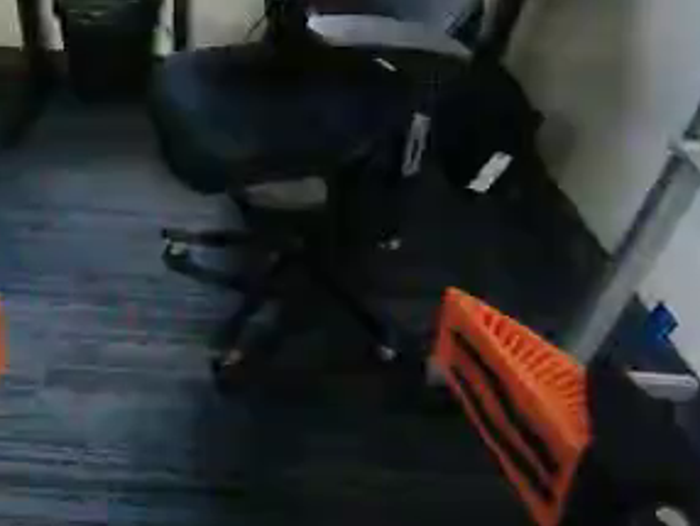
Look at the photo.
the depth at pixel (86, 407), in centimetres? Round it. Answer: 113 centimetres
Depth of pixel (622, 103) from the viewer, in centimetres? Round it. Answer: 165 centimetres
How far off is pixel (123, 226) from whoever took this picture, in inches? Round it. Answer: 60 inches
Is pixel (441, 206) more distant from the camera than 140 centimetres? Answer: yes
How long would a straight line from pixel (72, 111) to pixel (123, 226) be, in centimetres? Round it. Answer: 68 centimetres
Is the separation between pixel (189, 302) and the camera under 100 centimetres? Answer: no
